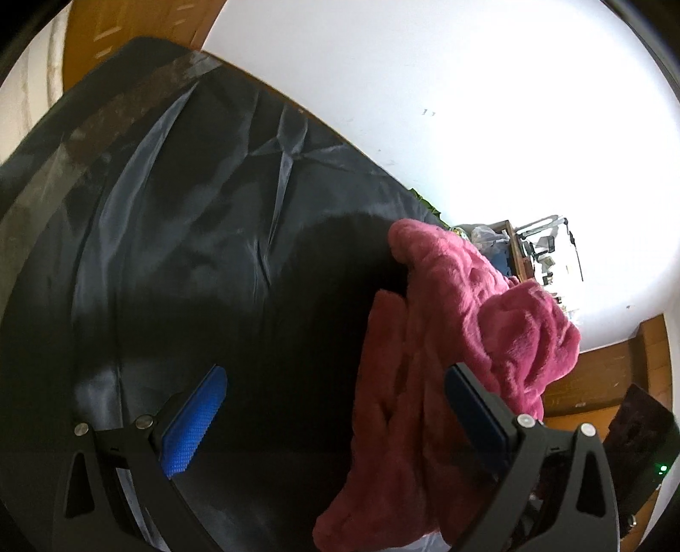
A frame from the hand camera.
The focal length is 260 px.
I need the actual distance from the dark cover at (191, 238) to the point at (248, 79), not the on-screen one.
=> 18.1 cm.
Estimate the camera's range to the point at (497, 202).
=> 137.0 cm.
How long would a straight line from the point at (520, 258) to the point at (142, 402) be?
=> 181.0 cm.
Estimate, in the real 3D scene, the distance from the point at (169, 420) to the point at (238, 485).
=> 7.9 cm.
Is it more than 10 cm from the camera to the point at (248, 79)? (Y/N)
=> Y.
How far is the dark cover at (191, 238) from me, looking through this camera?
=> 12.7 cm.
